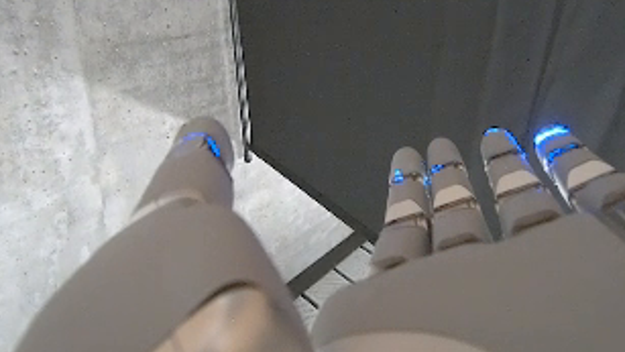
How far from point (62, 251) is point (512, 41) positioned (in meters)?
1.042

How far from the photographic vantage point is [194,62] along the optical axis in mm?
1139

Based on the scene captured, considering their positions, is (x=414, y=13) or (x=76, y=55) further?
(x=76, y=55)

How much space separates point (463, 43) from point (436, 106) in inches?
4.78

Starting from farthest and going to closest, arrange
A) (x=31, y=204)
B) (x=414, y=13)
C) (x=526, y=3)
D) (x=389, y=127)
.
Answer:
1. (x=31, y=204)
2. (x=389, y=127)
3. (x=414, y=13)
4. (x=526, y=3)

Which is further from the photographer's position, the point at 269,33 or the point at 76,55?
the point at 269,33

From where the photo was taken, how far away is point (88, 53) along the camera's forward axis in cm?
94.2

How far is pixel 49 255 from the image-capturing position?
107.7cm

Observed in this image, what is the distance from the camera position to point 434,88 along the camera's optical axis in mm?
771

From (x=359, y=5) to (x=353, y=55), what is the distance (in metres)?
0.099

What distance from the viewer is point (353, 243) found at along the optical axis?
6.951 ft

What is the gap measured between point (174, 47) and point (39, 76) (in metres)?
0.291

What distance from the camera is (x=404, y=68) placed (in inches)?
31.64

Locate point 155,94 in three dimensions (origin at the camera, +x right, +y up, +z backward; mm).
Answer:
(-376, 185, -1099)

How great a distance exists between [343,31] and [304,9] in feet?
0.368

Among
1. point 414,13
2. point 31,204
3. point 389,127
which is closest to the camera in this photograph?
point 414,13

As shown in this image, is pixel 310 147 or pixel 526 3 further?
pixel 310 147

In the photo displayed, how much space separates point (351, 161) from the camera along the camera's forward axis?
102.1 centimetres

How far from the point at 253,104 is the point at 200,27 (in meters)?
0.230

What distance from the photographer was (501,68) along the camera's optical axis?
0.667 m

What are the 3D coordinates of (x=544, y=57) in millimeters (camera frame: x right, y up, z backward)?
(332, 156, -615)

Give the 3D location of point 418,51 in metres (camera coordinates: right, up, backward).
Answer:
(0.187, 0.202, -0.768)

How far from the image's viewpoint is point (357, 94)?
3.006ft
